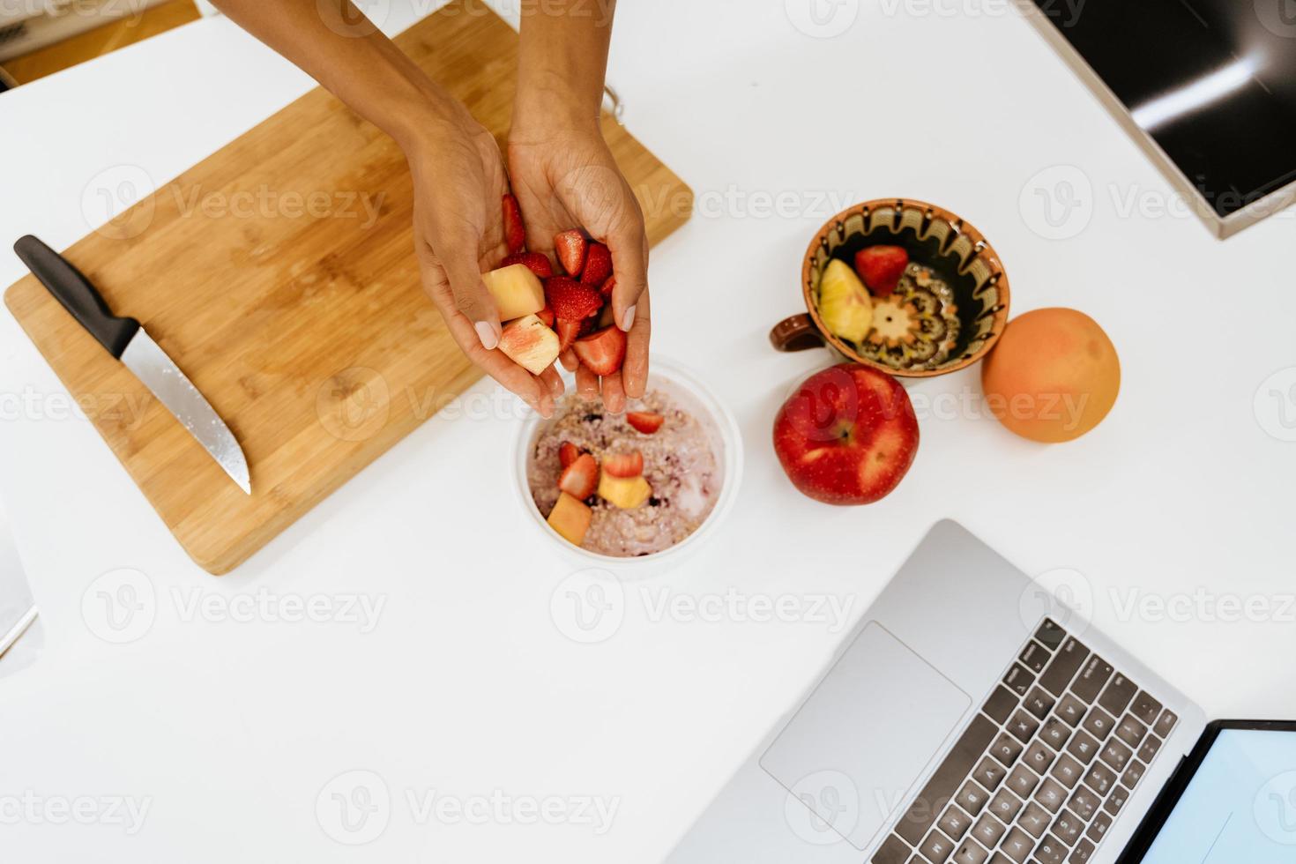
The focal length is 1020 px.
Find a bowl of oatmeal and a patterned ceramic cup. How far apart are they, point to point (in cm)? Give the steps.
Bowl of oatmeal: pixel (630, 472), depth ≈ 62.9 cm
Patterned ceramic cup: pixel (923, 300), depth ≈ 67.9 cm
Difference in the image plane ≈ 22.4 cm
Depth difference = 67.9 - 62.9 = 5.0 cm
Total distance = √(difference in the image plane² + depth difference²) = √(22.4² + 5.0²) = 23.0 cm
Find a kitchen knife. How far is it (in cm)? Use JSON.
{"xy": [137, 353], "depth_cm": 64.7}
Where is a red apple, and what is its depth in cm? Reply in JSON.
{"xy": [846, 435], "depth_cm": 62.2}
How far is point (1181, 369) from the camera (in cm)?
71.4
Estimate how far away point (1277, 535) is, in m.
0.69
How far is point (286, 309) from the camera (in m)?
0.67
